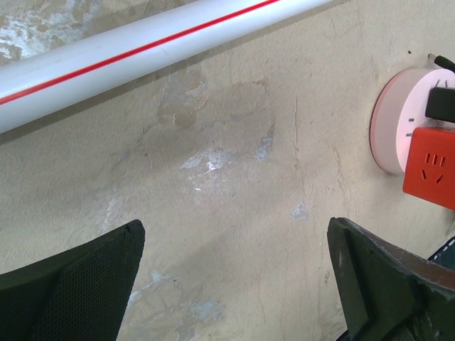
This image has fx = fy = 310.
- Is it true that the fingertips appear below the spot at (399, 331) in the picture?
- No.
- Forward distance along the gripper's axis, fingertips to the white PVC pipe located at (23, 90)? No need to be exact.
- 0.03 m.
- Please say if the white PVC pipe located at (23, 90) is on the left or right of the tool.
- Left.
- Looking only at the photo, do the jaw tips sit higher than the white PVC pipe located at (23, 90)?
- No.
